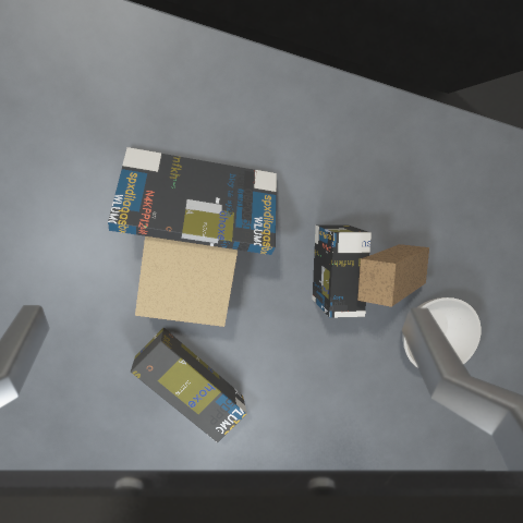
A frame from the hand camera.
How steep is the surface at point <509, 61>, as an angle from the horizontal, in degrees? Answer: 90
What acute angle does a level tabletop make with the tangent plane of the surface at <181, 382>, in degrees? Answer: 0
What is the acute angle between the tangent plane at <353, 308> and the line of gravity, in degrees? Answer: 90
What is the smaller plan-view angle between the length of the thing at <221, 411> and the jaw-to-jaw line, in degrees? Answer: 44
